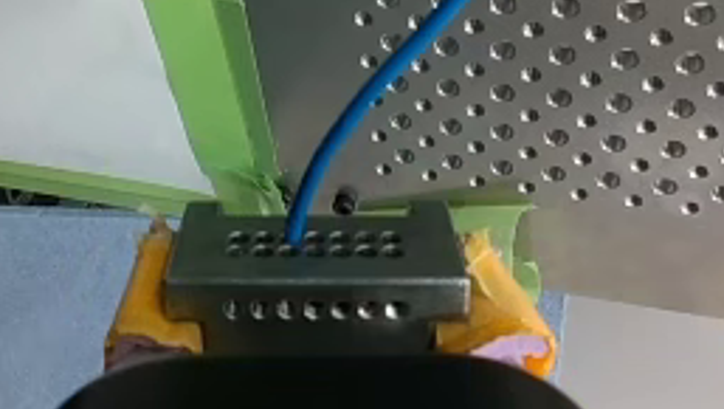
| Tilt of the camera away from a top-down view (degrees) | 56 degrees |
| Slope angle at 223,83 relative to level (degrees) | 5 degrees |
